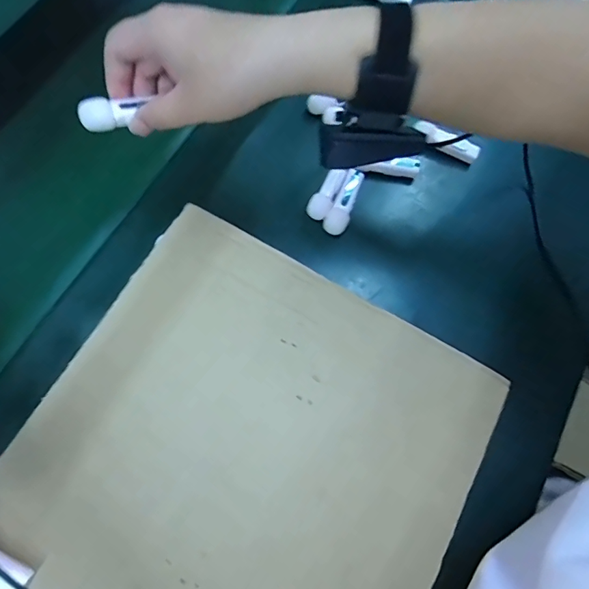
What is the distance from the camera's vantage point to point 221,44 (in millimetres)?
269

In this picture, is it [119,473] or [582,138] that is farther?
[119,473]

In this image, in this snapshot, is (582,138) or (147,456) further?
(147,456)

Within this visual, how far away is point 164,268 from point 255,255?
7.3 centimetres

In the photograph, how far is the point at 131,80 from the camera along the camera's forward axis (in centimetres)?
30.9

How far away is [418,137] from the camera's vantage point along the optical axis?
1.039 ft

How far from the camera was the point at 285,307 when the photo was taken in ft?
1.193

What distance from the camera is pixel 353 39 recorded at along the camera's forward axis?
0.846 ft

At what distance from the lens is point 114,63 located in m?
0.294

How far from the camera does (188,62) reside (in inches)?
10.75

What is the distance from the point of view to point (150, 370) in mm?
343

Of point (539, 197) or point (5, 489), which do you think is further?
point (539, 197)

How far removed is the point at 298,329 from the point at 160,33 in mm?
219

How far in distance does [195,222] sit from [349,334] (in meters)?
0.155

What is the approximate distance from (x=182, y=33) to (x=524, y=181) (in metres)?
0.329

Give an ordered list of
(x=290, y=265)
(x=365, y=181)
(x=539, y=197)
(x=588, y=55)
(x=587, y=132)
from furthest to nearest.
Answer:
(x=539, y=197)
(x=365, y=181)
(x=290, y=265)
(x=587, y=132)
(x=588, y=55)

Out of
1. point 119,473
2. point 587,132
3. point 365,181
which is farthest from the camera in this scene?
point 365,181

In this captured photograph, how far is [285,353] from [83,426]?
15.1cm

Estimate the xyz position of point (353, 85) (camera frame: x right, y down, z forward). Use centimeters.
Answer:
(3.5, -12.5, 27.1)

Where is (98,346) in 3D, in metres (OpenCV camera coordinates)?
(-0.143, 0.037, 0.339)

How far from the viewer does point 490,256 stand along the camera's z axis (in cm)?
44.1

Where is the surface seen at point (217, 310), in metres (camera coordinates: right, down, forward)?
(-0.060, 0.012, 0.358)

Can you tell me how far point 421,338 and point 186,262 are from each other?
7.69 inches
